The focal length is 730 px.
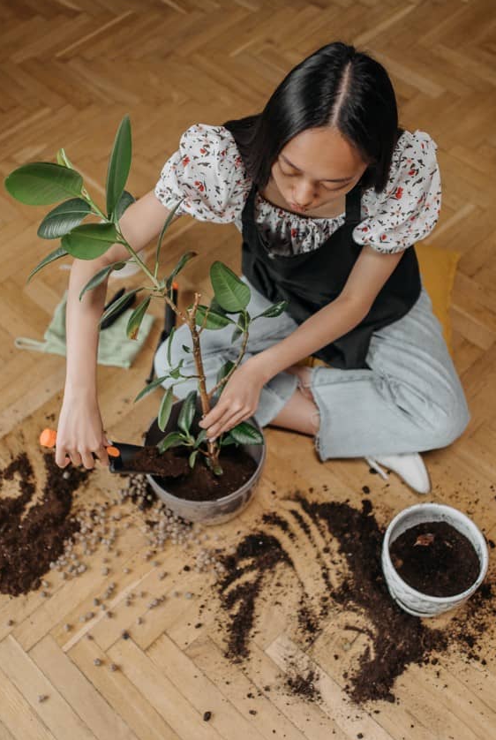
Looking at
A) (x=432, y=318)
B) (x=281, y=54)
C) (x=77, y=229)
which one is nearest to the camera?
(x=77, y=229)

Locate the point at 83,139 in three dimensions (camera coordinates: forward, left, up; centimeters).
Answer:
(197, 44, 62)

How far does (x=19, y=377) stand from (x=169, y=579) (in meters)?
0.56

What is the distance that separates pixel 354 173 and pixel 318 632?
767mm

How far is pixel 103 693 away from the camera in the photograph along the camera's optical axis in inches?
47.6

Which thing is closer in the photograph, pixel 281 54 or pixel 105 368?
pixel 105 368

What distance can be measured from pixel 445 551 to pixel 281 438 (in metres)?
0.39

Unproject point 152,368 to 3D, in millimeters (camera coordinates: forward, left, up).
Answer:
(1558, 204, 3)

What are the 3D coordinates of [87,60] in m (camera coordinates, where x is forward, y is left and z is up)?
(2.17, 0.48, 0.92)

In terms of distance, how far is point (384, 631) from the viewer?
4.07ft

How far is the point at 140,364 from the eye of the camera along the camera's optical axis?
157 cm

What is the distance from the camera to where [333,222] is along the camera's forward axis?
117cm

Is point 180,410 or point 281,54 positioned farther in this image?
point 281,54

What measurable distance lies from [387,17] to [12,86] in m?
1.15

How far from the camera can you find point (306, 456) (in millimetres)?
1445

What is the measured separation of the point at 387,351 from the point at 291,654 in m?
0.57

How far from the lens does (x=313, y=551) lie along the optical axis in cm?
133

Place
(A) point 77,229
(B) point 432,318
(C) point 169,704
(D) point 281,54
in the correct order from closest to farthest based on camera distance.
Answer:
(A) point 77,229 → (C) point 169,704 → (B) point 432,318 → (D) point 281,54

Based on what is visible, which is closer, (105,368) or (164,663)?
(164,663)

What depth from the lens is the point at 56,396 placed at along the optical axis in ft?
5.02

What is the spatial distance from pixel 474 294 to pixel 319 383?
49cm

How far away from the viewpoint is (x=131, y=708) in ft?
3.92

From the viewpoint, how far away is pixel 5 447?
57.7 inches
